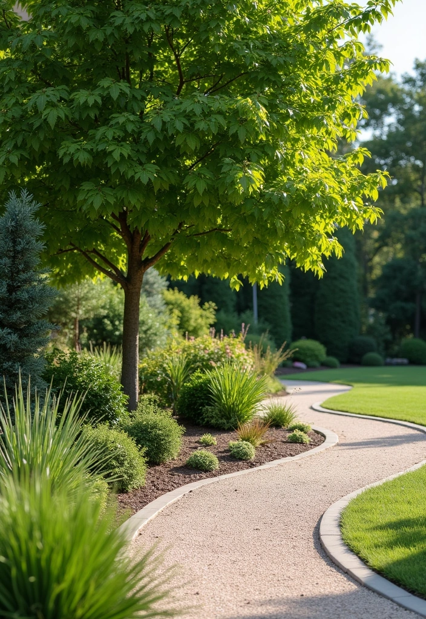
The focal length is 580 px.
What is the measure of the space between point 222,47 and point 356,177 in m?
2.49

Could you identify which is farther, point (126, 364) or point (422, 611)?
point (126, 364)

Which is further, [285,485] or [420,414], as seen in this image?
[420,414]

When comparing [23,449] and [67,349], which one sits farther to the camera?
[67,349]

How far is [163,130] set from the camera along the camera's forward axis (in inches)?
244

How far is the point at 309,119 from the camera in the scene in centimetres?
682

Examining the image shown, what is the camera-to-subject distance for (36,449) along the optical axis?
4.09 m

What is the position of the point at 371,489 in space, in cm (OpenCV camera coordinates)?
(160, 182, 582)

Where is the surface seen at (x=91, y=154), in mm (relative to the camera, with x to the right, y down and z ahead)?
(-1332, -1704, 6336)

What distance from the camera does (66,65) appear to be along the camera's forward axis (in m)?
7.20

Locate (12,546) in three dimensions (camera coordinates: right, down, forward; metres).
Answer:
(-0.90, 1.07, 2.60)

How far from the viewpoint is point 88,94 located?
19.5 feet

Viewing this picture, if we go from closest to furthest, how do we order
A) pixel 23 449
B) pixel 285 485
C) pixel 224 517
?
1. pixel 23 449
2. pixel 224 517
3. pixel 285 485

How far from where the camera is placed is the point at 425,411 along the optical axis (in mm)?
11094

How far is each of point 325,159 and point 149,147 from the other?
2603 millimetres

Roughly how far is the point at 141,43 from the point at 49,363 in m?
4.27

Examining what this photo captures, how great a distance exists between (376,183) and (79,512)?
626 cm

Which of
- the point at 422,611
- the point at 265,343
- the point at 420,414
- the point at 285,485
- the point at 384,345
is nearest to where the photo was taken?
the point at 422,611

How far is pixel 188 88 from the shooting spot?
7.79 m

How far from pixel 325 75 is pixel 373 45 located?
42147 mm

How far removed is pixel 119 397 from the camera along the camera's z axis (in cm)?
732

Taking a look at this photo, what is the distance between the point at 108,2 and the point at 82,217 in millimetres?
2579

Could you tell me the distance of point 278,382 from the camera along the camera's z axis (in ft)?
50.2
